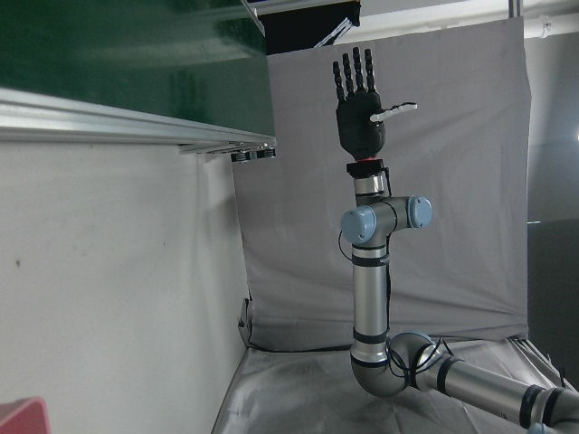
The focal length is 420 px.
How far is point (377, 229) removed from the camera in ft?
2.930

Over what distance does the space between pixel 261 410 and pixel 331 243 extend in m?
0.557

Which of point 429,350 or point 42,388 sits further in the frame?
point 429,350

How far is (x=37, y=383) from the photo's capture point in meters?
0.464

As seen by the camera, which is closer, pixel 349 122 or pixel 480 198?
pixel 349 122

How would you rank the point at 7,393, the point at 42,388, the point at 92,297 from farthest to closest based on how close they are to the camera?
the point at 92,297 > the point at 42,388 > the point at 7,393

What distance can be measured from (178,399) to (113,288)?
32.0 cm

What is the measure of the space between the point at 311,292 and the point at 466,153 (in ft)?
2.225

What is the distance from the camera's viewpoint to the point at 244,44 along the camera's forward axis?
2.620ft

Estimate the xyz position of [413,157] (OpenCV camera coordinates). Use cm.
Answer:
(39.2, -18.8, 132.9)

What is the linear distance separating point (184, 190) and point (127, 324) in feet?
1.222

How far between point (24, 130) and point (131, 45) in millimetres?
150

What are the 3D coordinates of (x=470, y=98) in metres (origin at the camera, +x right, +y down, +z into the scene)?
(0.549, -0.362, 1.272)

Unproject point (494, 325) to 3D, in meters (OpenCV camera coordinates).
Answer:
(0.676, 0.363, 1.385)

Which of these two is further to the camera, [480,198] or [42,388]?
[480,198]

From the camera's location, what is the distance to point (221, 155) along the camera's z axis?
4.219 ft

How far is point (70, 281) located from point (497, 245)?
1.244 m

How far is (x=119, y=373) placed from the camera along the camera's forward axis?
0.628m

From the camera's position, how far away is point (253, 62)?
0.880 metres

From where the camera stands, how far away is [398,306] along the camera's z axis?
140.6cm

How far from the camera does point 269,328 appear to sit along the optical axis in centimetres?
145.0

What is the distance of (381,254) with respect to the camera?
0.906 metres

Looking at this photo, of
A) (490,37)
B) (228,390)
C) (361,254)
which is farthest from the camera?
(490,37)
